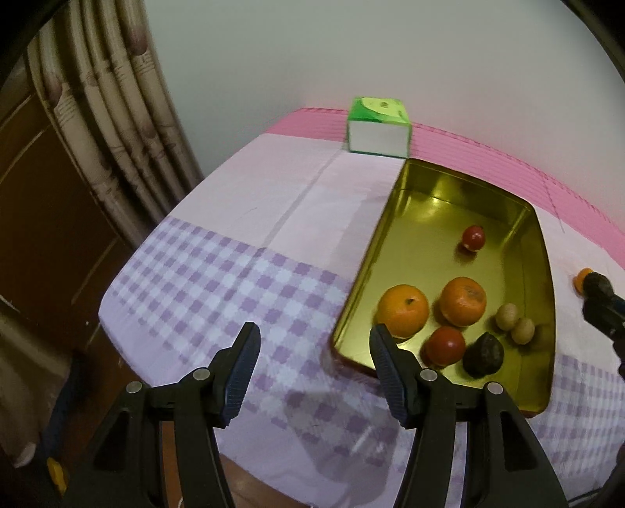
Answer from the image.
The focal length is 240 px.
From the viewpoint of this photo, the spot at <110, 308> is 218 millimeters away.
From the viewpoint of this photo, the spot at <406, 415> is 63 millimeters away.
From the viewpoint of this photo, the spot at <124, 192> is 640 millimeters away.
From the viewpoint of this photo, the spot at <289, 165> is 338 millimeters away.
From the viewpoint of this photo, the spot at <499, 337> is 165 millimeters away.
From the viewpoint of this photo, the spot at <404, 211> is 261 millimeters away.
